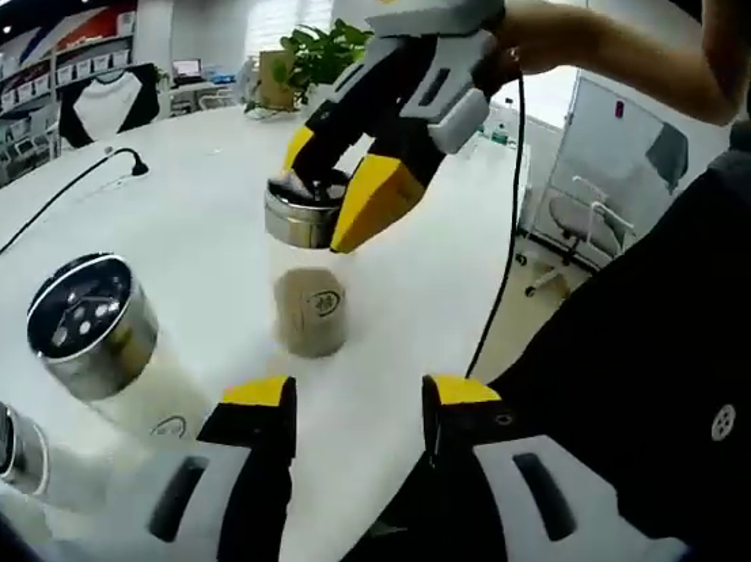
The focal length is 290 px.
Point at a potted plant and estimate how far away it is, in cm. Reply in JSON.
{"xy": [313, 59], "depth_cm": 74.7}
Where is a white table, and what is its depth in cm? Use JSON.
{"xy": [177, 235], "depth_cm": 28.2}
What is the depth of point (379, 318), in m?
0.236
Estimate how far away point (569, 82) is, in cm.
136.6
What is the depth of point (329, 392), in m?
0.174
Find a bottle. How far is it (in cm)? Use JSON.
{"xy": [308, 269], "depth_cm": 14.8}
